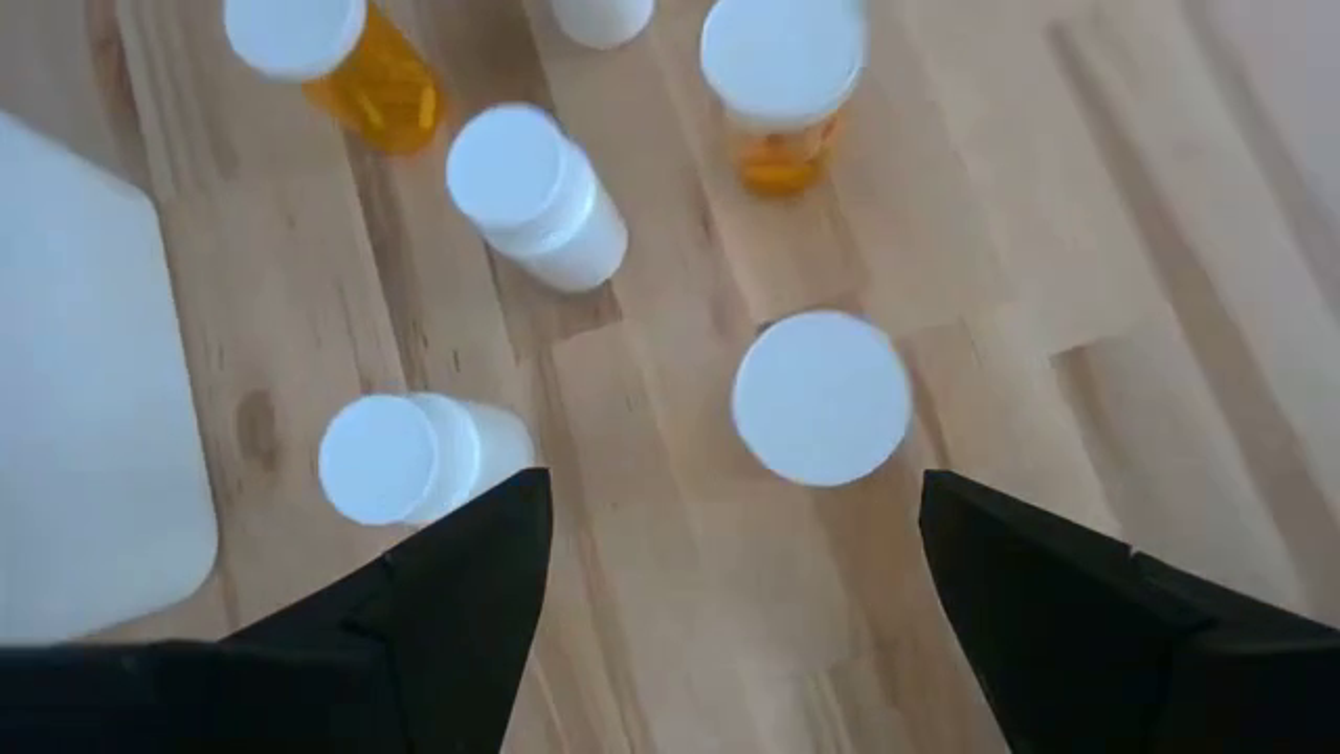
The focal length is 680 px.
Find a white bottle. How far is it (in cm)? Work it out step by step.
Location: (528, 191)
Edge pixels: (493, 243), (584, 157)
Span in pixels = sqrt((584 - 493)^2 + (243 - 157)^2) = 125 px
Physical span: about 3.7 cm
Depth = focal length * physical span / span in pixels = 680 * 3.7 / 125 = 20.1 cm
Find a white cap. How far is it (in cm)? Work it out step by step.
Location: (821, 398)
Edge pixels: (733, 397), (909, 397)
Span in pixels = 909 - 733 = 176 px
Physical span: about 4.4 cm
Depth = focal length * physical span / span in pixels = 680 * 4.4 / 176 = 17.0 cm
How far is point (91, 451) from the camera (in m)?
0.219
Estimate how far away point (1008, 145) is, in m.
0.240
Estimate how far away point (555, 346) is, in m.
0.254
